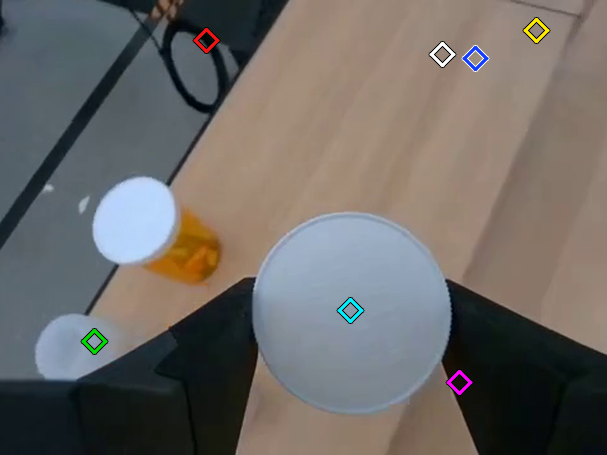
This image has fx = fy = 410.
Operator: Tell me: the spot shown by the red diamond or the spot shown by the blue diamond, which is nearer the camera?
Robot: the spot shown by the blue diamond
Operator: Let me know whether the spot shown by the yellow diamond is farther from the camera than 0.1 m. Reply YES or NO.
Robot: YES
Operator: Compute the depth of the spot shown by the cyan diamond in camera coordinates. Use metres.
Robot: 0.087 m
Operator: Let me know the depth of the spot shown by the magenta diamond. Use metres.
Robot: 0.092 m
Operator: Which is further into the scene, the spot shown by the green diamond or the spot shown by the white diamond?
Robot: the spot shown by the white diamond
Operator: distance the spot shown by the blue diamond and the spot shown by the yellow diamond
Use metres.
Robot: 0.043 m
